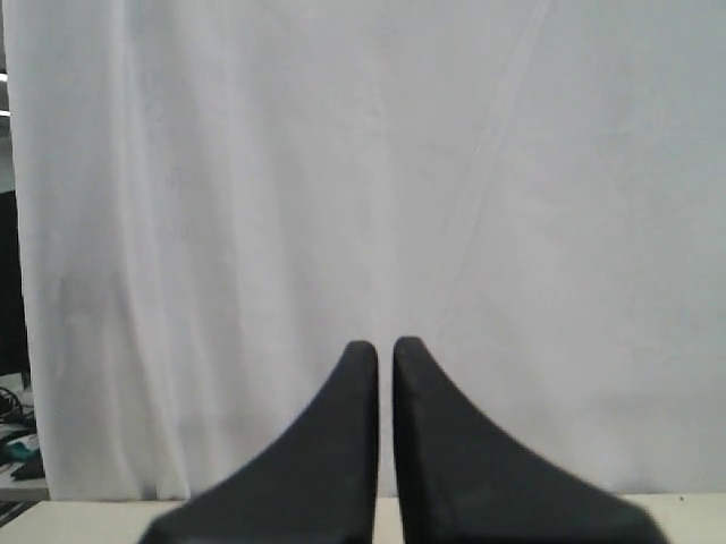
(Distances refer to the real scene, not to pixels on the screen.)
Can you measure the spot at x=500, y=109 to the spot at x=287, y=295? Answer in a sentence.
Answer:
Taking depth into account, the spot at x=500, y=109 and the spot at x=287, y=295 are 38.0 centimetres apart.
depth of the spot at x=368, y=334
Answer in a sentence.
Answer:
Relative to the camera, the spot at x=368, y=334 sits at a depth of 77.0 centimetres.
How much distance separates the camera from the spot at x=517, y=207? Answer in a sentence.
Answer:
The distance between the camera and the spot at x=517, y=207 comes out to 69.9 centimetres.
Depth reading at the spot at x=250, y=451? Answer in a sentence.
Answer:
Seen from the camera, the spot at x=250, y=451 lies at a depth of 84.1 centimetres.
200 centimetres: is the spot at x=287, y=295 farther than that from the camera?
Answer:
No
